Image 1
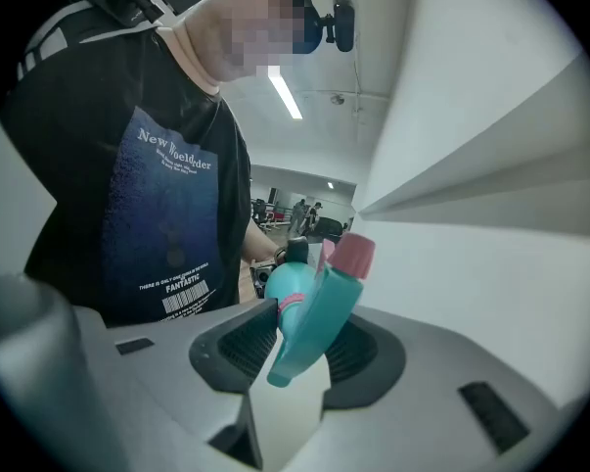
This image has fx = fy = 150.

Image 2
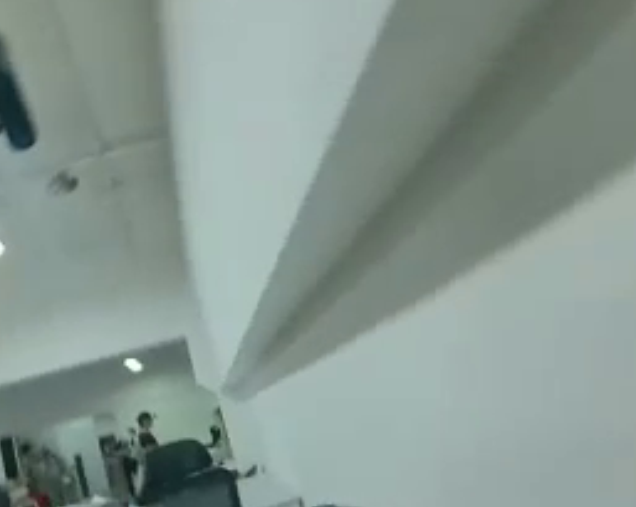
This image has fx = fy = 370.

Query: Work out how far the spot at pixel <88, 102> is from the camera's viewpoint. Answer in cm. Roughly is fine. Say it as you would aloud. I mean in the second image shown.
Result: One hundred ninety-five centimetres.
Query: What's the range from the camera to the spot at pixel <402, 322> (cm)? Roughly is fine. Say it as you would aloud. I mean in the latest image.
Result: Sixty-six centimetres.
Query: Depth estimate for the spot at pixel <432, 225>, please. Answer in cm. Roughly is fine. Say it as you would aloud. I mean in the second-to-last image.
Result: Fifty-three centimetres.
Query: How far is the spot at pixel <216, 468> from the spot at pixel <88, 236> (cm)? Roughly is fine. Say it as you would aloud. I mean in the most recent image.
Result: Two hundred seventy-two centimetres.
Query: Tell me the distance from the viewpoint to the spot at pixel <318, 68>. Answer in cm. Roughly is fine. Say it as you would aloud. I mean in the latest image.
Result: Forty centimetres.
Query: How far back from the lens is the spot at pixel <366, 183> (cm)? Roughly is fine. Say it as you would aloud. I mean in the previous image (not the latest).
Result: Three hundred nine centimetres.
